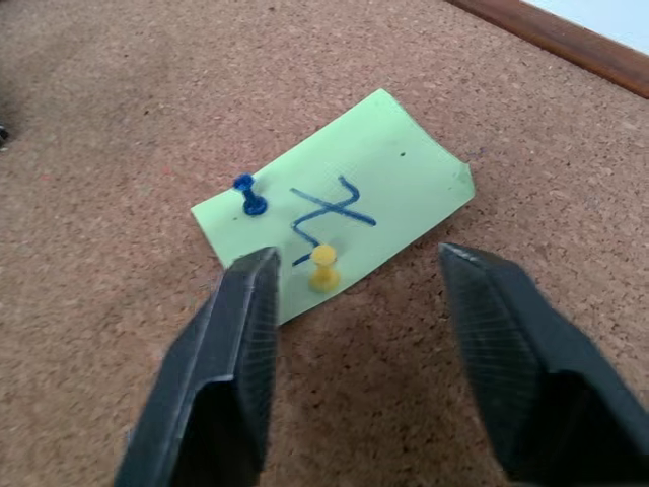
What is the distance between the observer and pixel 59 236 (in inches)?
4.99

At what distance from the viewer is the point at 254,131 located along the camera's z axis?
14.4 centimetres

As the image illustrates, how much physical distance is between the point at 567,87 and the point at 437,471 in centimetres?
13.6

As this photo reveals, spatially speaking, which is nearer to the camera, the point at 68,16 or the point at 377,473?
the point at 377,473

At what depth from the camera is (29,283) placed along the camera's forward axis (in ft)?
0.39

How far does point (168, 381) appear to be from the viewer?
63mm

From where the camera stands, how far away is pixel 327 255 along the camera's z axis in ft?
0.33

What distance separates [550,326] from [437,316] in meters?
0.04

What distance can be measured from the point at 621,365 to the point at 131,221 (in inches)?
5.57

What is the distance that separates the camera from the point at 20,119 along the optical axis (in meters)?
0.16

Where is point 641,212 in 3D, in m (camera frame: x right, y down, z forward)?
(0.094, -0.009, 0.114)

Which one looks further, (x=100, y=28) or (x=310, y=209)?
(x=100, y=28)

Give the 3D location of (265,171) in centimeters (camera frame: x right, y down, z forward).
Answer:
(-1.8, -2.3, 13.3)

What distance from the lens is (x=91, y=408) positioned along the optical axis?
0.10 m

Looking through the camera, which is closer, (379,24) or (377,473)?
(377,473)

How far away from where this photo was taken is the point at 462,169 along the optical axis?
12.5 centimetres

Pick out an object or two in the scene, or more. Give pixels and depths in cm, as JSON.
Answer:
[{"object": "yellow pushpin", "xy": [325, 266], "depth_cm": 10.2}, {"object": "green note", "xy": [345, 208], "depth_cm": 12.2}, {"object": "blue pushpin", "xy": [249, 196], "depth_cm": 12.0}]
